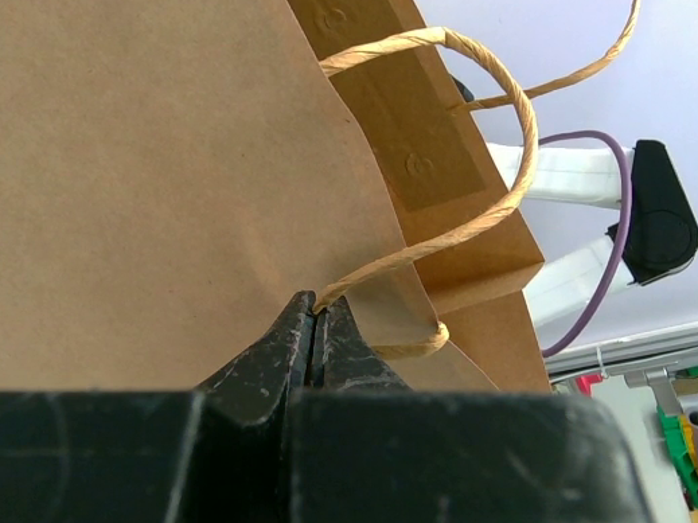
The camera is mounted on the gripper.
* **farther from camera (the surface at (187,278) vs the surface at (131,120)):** surface at (187,278)
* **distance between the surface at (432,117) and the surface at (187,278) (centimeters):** 12.5
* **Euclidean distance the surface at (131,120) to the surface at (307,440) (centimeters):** 12.5
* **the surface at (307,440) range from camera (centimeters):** 3.3
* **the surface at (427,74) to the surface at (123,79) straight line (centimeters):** 12.5
